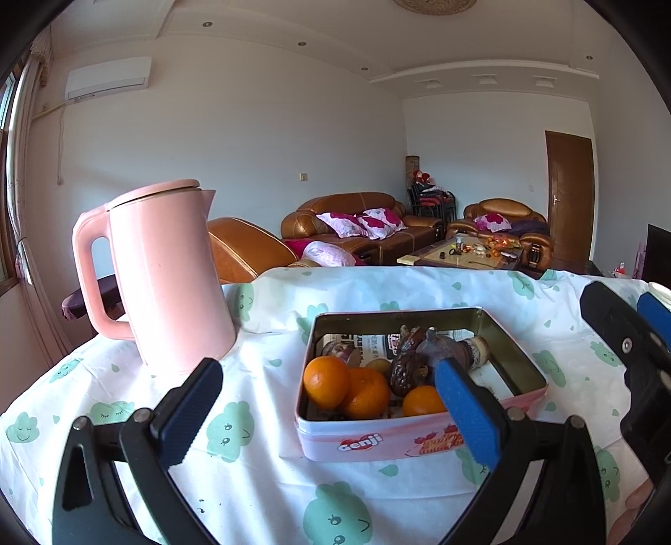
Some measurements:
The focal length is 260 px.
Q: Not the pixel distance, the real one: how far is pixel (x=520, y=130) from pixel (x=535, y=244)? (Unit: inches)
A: 81.6 in
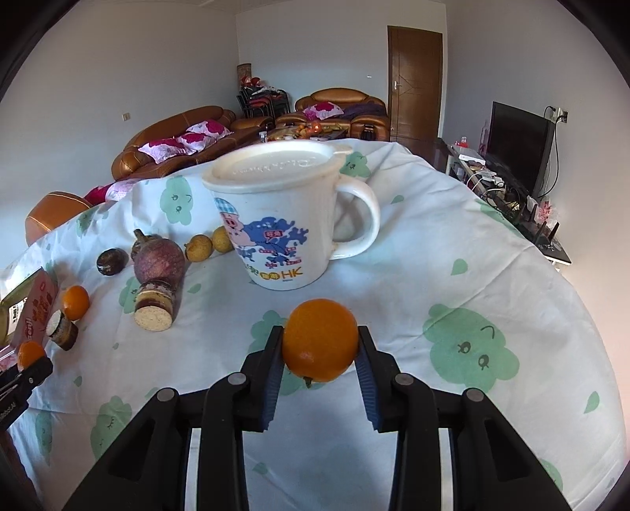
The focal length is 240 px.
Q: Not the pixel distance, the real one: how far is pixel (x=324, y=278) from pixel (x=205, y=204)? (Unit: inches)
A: 6.5 in
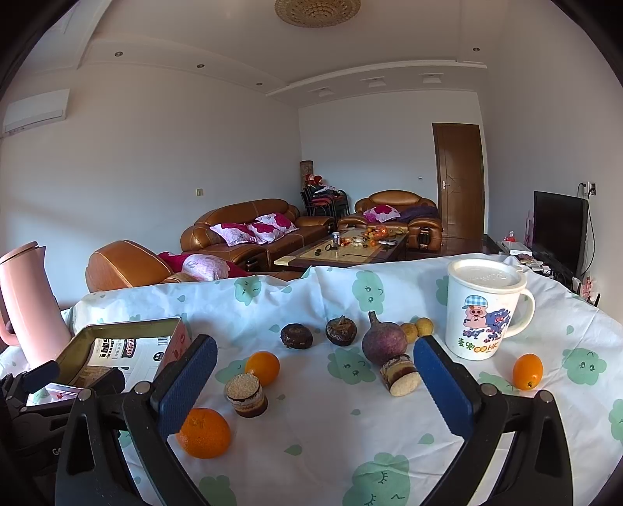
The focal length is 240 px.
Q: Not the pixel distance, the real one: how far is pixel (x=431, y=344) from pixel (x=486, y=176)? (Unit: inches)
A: 181.0 in
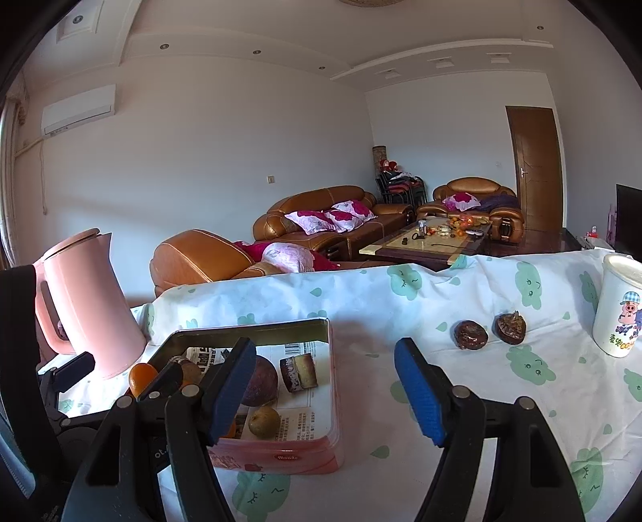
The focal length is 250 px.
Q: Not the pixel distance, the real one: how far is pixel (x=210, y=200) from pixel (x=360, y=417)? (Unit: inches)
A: 101.1 in
